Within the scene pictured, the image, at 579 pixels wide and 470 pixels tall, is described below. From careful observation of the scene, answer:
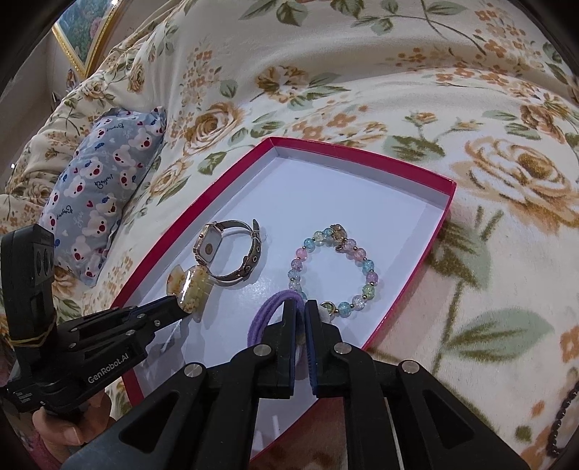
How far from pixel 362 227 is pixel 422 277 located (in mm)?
57

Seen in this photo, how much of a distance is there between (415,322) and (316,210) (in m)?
0.118

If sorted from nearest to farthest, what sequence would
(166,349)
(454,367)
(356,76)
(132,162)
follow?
1. (454,367)
2. (166,349)
3. (356,76)
4. (132,162)

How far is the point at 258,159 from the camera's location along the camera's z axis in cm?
24.9

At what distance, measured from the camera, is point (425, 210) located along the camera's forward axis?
0.477ft

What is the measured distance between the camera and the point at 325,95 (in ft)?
1.012

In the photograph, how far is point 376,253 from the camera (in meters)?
0.144

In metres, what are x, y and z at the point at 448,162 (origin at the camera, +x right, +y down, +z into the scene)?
(0.136, -0.075, 0.151)

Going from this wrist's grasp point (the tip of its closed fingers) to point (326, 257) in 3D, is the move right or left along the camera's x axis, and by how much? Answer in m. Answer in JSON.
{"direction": "right", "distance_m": 0.022}

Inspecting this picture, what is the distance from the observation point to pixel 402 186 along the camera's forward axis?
16.1cm

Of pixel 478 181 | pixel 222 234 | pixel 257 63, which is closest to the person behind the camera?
pixel 478 181

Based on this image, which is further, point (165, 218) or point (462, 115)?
point (165, 218)

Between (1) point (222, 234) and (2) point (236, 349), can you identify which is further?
(1) point (222, 234)

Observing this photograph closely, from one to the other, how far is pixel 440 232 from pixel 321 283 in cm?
9.3

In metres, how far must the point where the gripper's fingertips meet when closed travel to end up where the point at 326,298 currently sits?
0.024

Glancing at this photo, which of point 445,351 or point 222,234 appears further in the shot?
point 222,234

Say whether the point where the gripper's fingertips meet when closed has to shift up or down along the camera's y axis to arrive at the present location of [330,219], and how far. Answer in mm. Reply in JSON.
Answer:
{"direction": "up", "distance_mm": 59}

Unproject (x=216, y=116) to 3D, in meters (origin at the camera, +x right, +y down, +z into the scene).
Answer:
(-0.169, -0.287, 0.403)

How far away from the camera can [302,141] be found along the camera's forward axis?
0.702ft

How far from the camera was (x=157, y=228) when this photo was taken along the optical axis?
1.053 feet

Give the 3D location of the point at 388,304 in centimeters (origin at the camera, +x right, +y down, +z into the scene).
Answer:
(5.7, 3.4, 12.3)

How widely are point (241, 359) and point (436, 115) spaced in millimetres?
289

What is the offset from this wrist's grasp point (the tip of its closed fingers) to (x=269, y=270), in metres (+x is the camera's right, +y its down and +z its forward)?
(-0.020, -0.019, 0.040)

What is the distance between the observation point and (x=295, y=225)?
0.185 meters

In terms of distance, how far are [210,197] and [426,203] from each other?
0.212 m

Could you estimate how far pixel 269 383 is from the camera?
6.6 cm

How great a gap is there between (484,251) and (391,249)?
0.227ft
